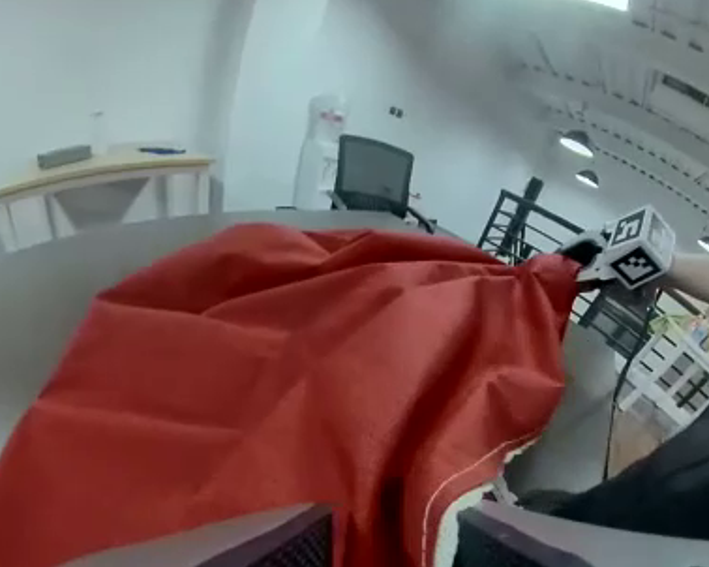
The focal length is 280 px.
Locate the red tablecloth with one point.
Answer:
(263, 367)

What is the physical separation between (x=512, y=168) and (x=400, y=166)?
482.9 cm

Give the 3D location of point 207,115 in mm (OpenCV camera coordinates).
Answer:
(-1090, -1280, 1979)

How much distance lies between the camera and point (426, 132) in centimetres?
351.5

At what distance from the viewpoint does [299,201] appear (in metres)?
2.787

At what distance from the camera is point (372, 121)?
297.6 cm

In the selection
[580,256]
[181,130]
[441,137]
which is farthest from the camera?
[441,137]

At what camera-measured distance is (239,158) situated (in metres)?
2.119

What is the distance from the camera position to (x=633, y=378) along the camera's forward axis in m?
1.876

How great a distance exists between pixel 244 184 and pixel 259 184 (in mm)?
146

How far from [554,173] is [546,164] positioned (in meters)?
0.267

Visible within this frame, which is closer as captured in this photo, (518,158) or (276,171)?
(276,171)

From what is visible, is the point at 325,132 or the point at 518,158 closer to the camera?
the point at 325,132

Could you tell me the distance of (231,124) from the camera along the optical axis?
6.364 ft

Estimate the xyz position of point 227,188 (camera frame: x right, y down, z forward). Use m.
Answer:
(-0.960, -0.745, 2.154)

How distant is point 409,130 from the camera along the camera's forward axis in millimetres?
3347

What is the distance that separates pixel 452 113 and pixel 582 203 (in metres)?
3.927

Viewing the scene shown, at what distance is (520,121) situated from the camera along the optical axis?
14.852 feet
